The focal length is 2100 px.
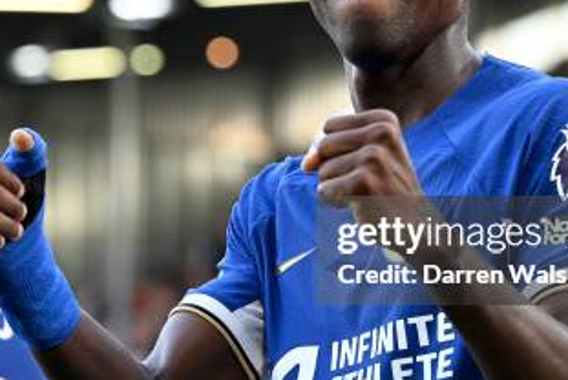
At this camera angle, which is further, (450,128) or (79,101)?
(79,101)

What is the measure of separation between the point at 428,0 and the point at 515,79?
0.63 feet

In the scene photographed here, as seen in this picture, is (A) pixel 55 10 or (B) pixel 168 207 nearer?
(A) pixel 55 10

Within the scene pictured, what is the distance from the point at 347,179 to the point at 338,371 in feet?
2.34

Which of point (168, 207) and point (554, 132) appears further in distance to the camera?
point (168, 207)

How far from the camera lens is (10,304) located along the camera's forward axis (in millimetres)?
3221

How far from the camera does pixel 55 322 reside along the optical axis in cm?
327

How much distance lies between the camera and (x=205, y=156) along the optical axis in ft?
120

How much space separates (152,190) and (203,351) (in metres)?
33.1

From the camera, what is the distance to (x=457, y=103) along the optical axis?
333 centimetres

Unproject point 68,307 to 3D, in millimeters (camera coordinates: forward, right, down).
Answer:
(3289, -338, 185)

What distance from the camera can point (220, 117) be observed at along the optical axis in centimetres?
3652

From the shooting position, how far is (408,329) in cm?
315

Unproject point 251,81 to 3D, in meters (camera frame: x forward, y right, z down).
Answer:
(36.37, -0.57, -1.88)

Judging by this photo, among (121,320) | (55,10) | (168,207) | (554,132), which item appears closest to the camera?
(554,132)

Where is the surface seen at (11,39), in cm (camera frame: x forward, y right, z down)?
(3175, -414, -229)

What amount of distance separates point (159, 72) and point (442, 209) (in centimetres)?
3212

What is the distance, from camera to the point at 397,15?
10.6 feet

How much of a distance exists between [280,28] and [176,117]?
4.30 meters

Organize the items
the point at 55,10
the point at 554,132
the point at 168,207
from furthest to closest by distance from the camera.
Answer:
1. the point at 168,207
2. the point at 55,10
3. the point at 554,132

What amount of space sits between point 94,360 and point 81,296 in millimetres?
29048

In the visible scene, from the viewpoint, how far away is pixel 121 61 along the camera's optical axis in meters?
31.1

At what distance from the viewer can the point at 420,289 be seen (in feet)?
10.2
